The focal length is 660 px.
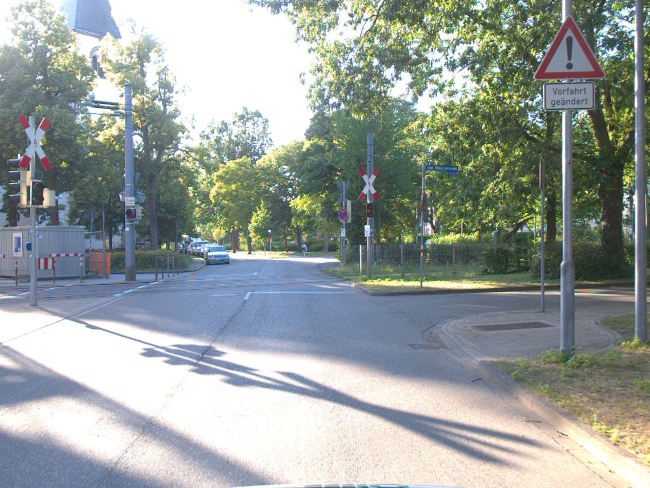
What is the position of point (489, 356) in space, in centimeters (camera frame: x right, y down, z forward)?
(225, 147, 900)

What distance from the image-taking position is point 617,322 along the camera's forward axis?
1115cm

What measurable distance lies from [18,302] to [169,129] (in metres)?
27.7

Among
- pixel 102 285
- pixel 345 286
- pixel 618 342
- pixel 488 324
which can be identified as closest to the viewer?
pixel 618 342

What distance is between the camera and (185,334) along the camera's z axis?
1160cm

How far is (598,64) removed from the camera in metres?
7.85

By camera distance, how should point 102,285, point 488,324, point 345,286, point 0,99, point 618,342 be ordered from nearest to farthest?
point 618,342, point 488,324, point 345,286, point 102,285, point 0,99

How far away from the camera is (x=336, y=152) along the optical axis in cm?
4482

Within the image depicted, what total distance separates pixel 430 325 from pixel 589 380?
5840 mm

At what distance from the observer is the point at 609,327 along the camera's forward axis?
10.8 metres

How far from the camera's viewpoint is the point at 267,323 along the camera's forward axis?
12996mm

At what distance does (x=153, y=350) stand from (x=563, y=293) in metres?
11.9

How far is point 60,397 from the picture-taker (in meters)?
6.85

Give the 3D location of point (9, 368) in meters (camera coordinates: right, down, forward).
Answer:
(-4.17, 1.56, 8.66)

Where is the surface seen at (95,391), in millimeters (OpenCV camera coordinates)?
(-2493, 1520, 7120)

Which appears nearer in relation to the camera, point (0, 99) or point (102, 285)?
point (102, 285)

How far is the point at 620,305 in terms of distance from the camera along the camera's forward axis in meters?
14.7

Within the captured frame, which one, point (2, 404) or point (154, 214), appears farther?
point (154, 214)

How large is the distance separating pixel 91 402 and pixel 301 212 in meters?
71.4

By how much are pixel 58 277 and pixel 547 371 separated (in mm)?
24521

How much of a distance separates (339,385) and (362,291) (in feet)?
43.9

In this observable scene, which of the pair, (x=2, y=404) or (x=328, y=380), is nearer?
(x=2, y=404)

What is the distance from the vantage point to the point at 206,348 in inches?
398
